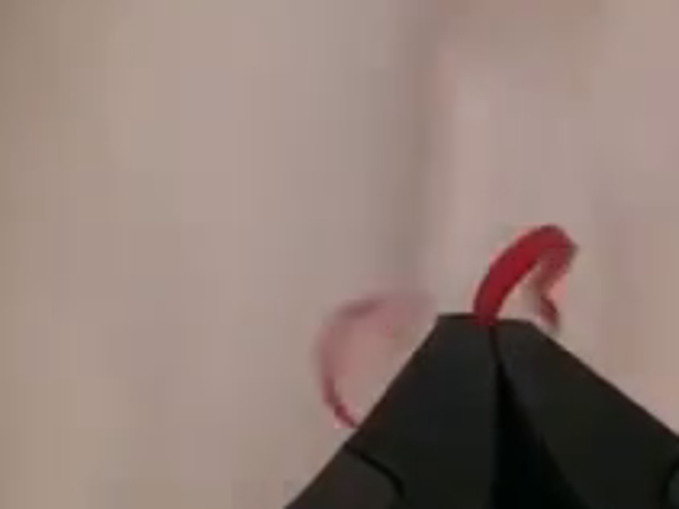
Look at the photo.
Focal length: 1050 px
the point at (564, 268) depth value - 27.6 centimetres
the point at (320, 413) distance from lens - 26.6 centimetres
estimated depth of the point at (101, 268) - 26.9 centimetres
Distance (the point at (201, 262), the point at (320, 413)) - 4.9 centimetres
